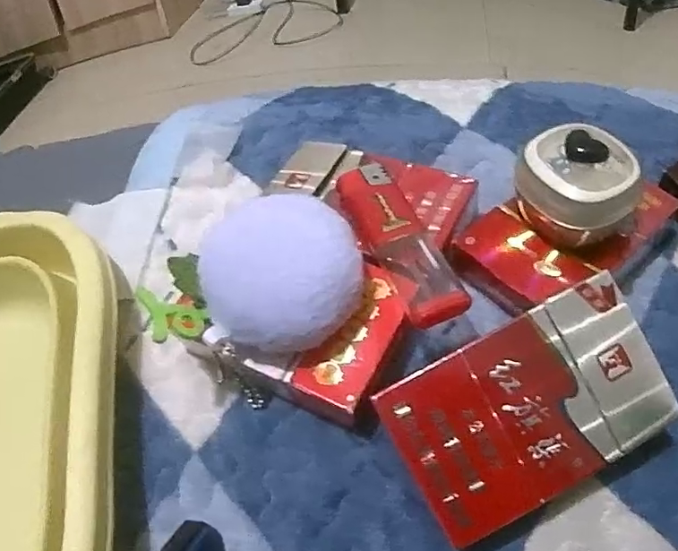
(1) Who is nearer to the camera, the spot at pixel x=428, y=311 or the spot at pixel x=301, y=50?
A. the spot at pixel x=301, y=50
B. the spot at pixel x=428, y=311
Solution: B.
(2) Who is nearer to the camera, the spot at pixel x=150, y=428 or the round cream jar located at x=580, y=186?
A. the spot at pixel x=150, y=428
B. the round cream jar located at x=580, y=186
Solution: B.
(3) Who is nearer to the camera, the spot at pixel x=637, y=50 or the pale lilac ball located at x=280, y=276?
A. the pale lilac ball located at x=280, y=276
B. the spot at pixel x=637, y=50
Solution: A.
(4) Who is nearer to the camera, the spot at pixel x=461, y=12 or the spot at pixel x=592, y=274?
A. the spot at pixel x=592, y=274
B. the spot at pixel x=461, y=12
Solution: A.
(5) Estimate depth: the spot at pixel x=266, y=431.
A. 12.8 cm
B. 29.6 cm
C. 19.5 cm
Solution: C.
